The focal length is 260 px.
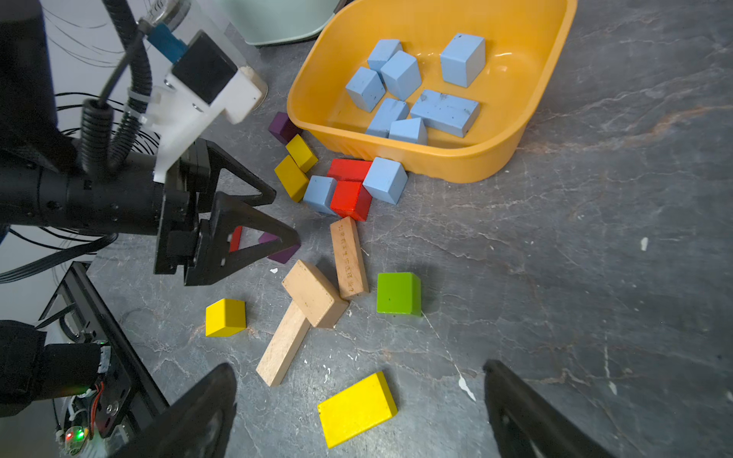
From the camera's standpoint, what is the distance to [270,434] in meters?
0.241

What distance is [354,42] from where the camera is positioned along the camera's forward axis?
12.80 inches

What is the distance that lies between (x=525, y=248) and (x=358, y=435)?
0.193 meters

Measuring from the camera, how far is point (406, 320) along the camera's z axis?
22.1 centimetres

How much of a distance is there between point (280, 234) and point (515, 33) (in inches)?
10.85

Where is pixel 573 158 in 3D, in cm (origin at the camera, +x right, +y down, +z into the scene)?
(17.3, -5.1, 20.5)

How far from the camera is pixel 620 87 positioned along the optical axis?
0.206 m

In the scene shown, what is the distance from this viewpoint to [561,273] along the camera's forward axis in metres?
0.185

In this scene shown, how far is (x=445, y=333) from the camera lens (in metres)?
0.205

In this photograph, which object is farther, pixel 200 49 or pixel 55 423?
pixel 55 423

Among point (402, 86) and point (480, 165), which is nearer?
point (480, 165)

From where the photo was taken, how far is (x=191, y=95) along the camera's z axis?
16.1 centimetres

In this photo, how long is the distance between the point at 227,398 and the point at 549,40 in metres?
0.313

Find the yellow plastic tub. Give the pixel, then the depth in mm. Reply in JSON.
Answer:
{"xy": [456, 168], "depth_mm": 203}

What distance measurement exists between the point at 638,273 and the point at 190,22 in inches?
20.14

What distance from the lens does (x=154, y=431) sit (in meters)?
0.064

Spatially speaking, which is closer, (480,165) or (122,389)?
(480,165)

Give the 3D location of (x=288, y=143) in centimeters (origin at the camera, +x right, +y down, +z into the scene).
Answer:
(-9.5, -10.7, 34.9)
